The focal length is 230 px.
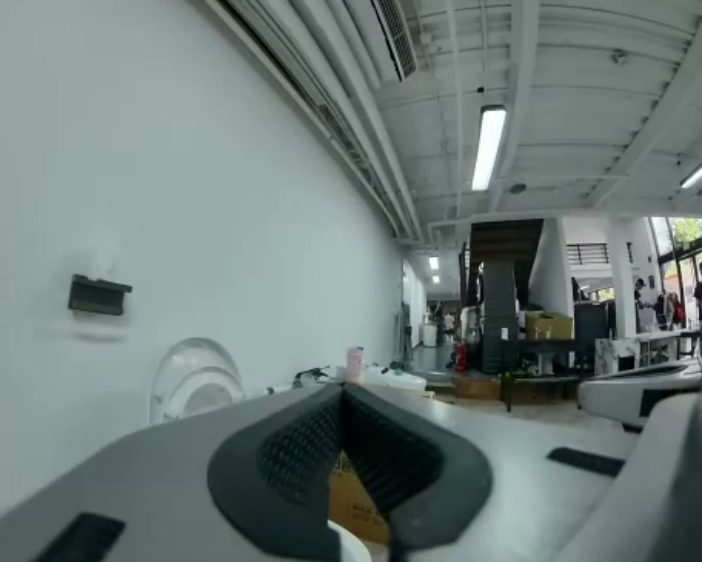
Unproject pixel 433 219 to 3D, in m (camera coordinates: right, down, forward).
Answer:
(1.434, -1.060, 3.840)

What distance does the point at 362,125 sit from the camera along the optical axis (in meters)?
1.613

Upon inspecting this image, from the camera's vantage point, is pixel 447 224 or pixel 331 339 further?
pixel 447 224

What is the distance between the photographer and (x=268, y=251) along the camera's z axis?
1.202m

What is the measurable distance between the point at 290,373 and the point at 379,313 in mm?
1983

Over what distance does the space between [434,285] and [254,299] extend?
4.455 m

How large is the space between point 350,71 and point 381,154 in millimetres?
935

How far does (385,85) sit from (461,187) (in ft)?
5.159

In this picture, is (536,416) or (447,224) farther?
(447,224)

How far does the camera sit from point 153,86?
0.535 metres

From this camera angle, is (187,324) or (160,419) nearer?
(160,419)

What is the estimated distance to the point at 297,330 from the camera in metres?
1.425

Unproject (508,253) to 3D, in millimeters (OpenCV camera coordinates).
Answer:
(2673, -449, 3518)

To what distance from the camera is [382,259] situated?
3.405m

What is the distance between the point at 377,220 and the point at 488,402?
9.587 ft

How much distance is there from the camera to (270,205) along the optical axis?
120.9 centimetres

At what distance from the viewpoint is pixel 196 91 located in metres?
0.713

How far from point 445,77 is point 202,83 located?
1738 mm

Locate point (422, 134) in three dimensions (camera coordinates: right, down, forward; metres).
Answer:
(0.745, -1.485, 2.080)

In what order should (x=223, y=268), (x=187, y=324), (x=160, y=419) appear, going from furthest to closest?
1. (x=223, y=268)
2. (x=187, y=324)
3. (x=160, y=419)

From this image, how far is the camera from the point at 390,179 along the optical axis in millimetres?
2446

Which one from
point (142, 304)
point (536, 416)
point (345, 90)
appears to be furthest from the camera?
point (536, 416)

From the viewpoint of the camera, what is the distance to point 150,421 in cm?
42.2
